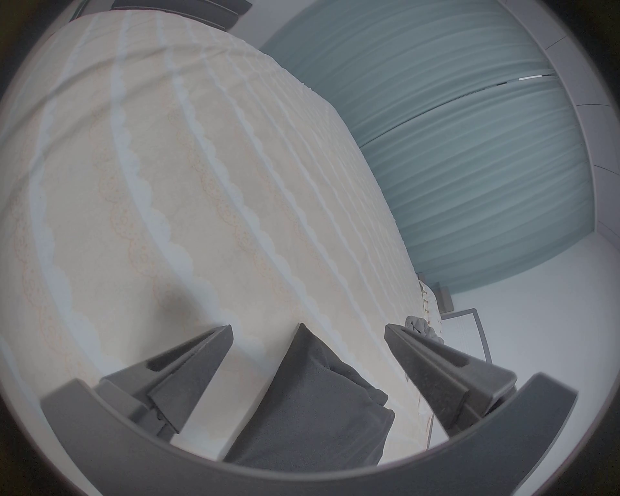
Prompt: Check which of the spot at pixel column 318, row 312 and the spot at pixel column 449, row 261 is farther from the camera.
Response: the spot at pixel column 449, row 261

Prompt: How far away does the spot at pixel column 163, row 173 sit from the point where this was shot? Answer in cm.
Response: about 9.7 cm

Prompt: distance from the spot at pixel column 449, row 261 to the spot at pixel column 318, row 312? Answer in cm.
Response: about 167.3 cm

Prompt: Looking at this photo, what's the depth of the spot at pixel column 222, row 312? Answer in cm.
Response: about 10.7 cm

Prompt: Need depth of the spot at pixel column 349, row 217 from the camera. Answer in cm.
Response: about 34.8 cm

